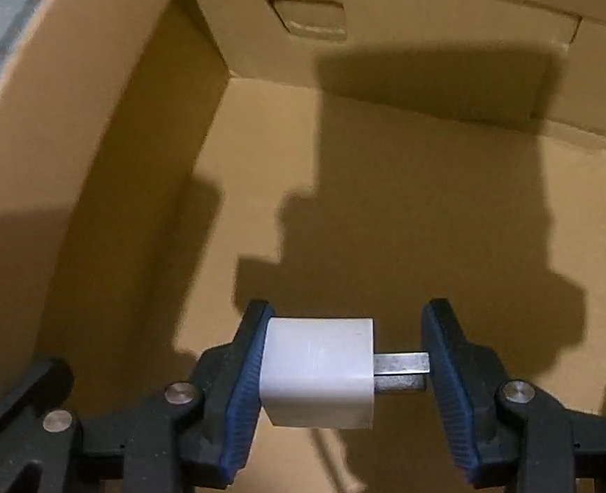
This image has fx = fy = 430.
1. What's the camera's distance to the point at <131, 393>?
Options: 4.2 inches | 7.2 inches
7.2 inches
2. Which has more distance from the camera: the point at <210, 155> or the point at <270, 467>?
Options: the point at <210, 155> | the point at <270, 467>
the point at <210, 155>
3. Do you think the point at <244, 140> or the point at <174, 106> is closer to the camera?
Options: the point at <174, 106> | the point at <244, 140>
the point at <174, 106>
